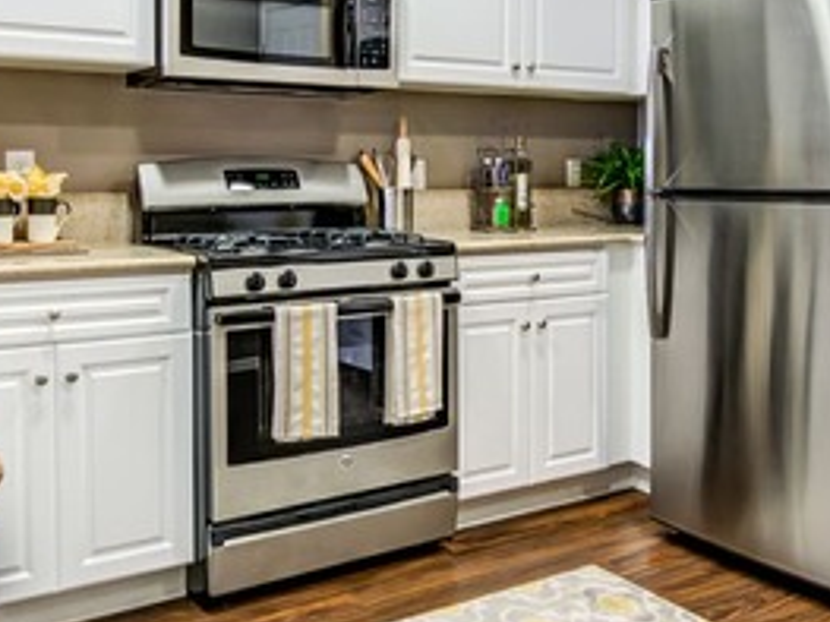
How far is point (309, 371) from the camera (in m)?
2.906
